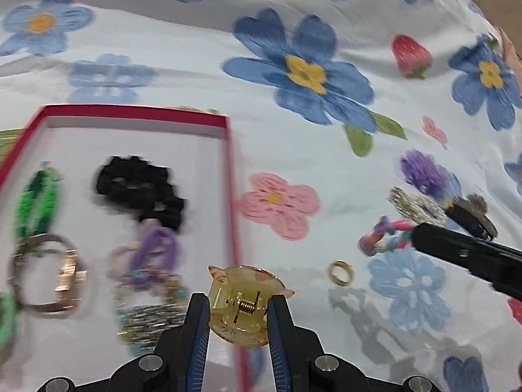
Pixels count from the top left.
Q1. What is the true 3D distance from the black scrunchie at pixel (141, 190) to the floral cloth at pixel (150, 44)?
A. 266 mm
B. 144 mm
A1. A. 266 mm

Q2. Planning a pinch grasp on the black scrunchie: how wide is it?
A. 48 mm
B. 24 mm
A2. A. 48 mm

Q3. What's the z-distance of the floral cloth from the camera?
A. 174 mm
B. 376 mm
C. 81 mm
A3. B. 376 mm

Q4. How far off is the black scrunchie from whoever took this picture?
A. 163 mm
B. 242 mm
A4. B. 242 mm

